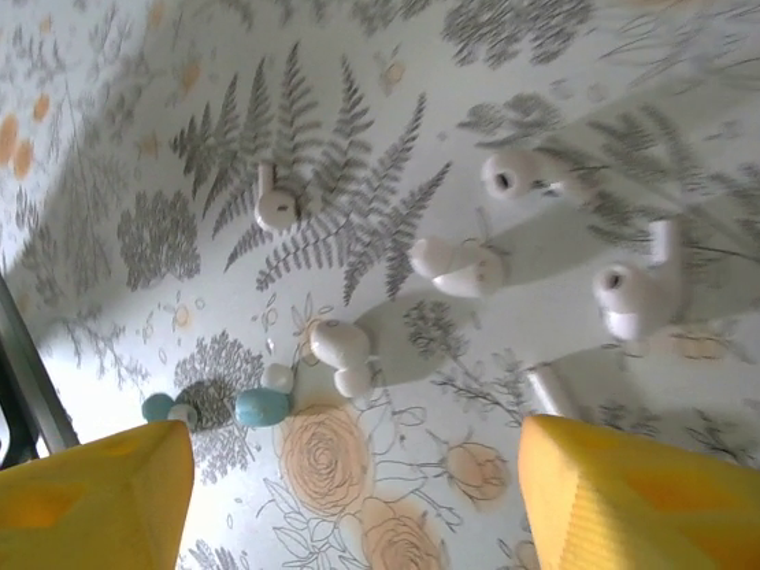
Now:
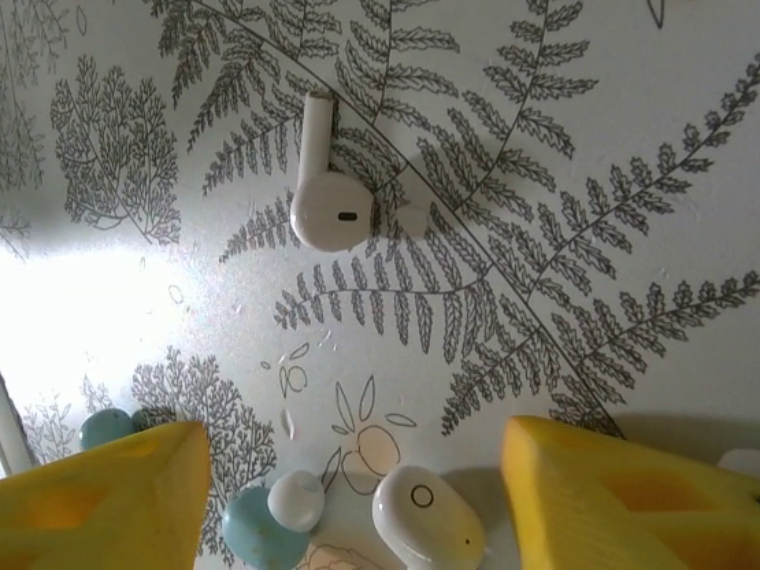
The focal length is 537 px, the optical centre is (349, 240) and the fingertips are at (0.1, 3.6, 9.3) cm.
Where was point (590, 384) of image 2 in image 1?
[398, 245]
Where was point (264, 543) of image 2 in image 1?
[260, 403]
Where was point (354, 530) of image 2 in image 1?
[312, 389]
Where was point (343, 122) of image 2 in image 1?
[278, 174]
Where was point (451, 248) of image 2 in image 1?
[332, 212]
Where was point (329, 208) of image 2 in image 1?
[273, 205]
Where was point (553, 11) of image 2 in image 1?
[353, 100]
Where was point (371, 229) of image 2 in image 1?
[297, 216]
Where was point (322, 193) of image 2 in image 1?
[269, 199]
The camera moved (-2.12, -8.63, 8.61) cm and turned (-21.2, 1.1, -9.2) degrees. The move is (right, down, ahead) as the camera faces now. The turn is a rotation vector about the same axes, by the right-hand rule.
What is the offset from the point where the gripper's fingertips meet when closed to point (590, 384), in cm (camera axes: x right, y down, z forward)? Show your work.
In image 1: (398, 245)
Lens distortion: small
Corrected for the turn = (398, 245) rotated by (21.2, -1.1, 9.2) degrees = (406, 46)
Parallax in y = 46 − 384 = -338 px
Pixels from centre = 46 − 240 = -194 px
Depth = (focal length × move down − pixels from centre × move ahead) / parallax = (537 × (-8.63) − (-194) × 8.61) / (-338) = (-4634.31 − (-1670.34)) / (-338) = -2963.97 / (-338) = 8.8 cm
Right of the camera = (x − centre x) × depth / focal length = (590 − 349) × 8.8 / 537 = 3.9 cm
Down from the camera = (y − centre y) × depth / focal length = (384 − 240) × 8.8 / 537 = 2.4 cm
From the fingertips = (right, down, depth) − fingertips = (3.9, 2.4, 8.8) − (0.1, 3.6, 9.3) = (3.8, -1.2, -0.5) cm
Between the fingers? maybe
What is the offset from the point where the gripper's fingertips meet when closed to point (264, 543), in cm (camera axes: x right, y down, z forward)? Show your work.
In image 1: (260, 403)
Lens distortion: small
Corrected for the turn = (260, 403) rotated by (21.2, -1.1, 9.2) degrees = (244, 184)
Parallax in y = 184 − 543 = -359 px
Pixels from centre = 184 − 240 = -56 px
Depth = (focal length × move down − pixels from centre × move ahead) / parallax = (537 × (-8.63) − (-56) × 8.61) / (-359) = (-4634.31 − (-482.16)) / (-359) = -4152.15 / (-359) = 11.6 cm
Right of the camera = (x − centre x) × depth / focal length = (264 − 349) × 11.6 / 537 = -1.8 cm
Down from the camera = (y − centre y) × depth / focal length = (543 − 240) × 11.6 / 537 = 6.5 cm
From the fingertips = (right, down, depth) − fingertips = (-1.8, 6.5, 11.6) − (0.1, 3.6, 9.3) = (-1.9, 2.9, 2.3) cm
Between the fingers? no
